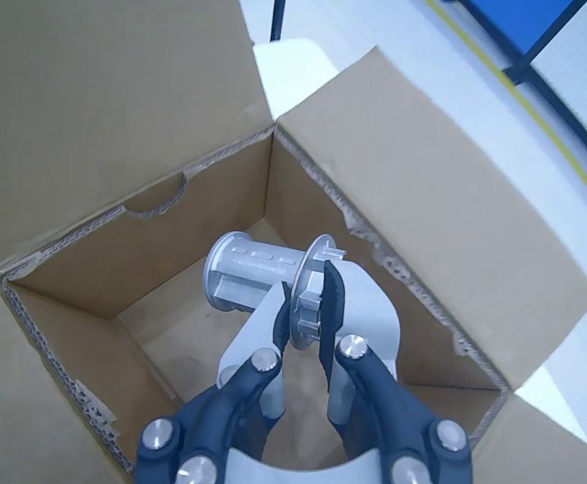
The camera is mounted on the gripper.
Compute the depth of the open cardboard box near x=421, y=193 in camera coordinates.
Roughly 25.0 cm.
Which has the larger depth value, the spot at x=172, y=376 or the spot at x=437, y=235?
The farther one is the spot at x=172, y=376.
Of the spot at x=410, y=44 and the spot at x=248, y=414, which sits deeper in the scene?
The farther one is the spot at x=410, y=44.
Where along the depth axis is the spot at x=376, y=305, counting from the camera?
It's roughly 10.3 cm from the lens.
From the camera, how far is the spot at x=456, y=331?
Its depth is about 21.9 cm.
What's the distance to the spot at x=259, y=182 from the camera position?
30.8 cm.
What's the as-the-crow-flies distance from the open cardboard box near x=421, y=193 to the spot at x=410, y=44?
approx 192.4 cm
